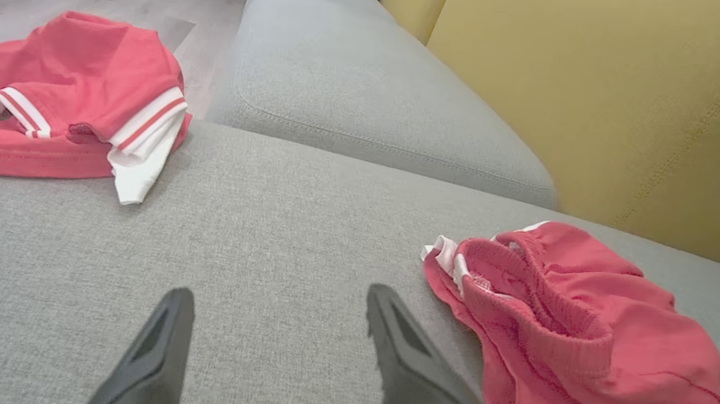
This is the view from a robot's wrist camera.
Give me the depth of the yellow backrest at (647, 81). Answer: 0.742 metres
Pixel (334, 50) nearer to the lens than pixel (58, 171)? Answer yes or no. Answer: No
Looking from the camera, how much further away is pixel (209, 6) than the folded red garment at (583, 349)? Answer: 2.454 metres
I want to know how far the crumpled red garment at (54, 100) is from the camera. Answer: 0.298 metres
How much distance separates the camera from pixel (431, 402)? Answer: 0.073 metres
